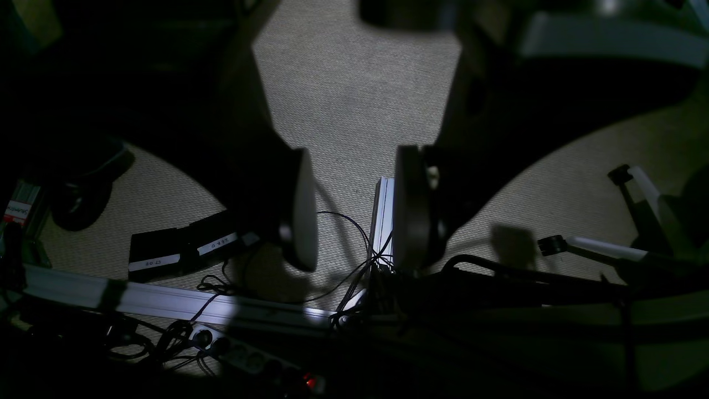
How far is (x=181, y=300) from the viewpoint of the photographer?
0.37 meters

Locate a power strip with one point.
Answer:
(238, 349)

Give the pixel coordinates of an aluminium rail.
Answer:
(166,302)

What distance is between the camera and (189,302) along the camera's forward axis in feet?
1.22
